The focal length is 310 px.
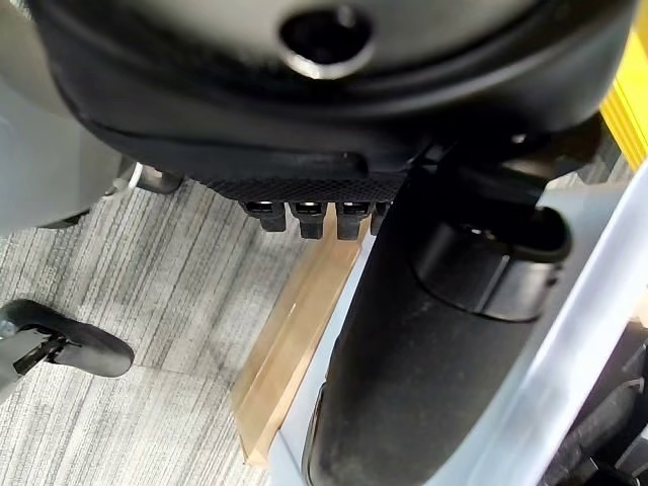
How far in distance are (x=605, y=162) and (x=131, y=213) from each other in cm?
127.5

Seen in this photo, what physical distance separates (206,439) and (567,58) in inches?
30.91

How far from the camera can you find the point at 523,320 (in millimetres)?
72

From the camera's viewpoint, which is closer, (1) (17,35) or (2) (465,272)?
(2) (465,272)

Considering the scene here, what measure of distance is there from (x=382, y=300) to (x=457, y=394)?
1.28 inches

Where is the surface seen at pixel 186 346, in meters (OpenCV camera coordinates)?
(-0.282, 0.170, 0.572)

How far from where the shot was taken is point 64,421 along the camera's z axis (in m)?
0.535

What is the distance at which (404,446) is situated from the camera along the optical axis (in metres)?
0.091

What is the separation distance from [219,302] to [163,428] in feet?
0.914

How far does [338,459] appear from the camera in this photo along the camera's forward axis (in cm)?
9.5

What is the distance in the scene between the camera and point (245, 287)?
1.898 ft

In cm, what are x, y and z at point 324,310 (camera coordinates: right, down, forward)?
(-2.2, 8.7, 48.8)

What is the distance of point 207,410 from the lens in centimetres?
62.0

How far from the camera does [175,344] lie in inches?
22.22

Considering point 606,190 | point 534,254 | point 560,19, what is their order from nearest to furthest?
point 560,19 → point 534,254 → point 606,190

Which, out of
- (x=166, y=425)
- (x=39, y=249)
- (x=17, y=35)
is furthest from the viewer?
(x=166, y=425)

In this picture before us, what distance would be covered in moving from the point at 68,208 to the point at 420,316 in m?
0.207

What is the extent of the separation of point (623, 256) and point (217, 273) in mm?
541

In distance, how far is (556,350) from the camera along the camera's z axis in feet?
0.617

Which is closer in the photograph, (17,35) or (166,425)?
(17,35)

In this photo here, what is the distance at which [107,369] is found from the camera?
533 millimetres

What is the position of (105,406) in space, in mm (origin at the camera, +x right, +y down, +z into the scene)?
(-419, 272, 552)

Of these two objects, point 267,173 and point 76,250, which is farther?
point 76,250
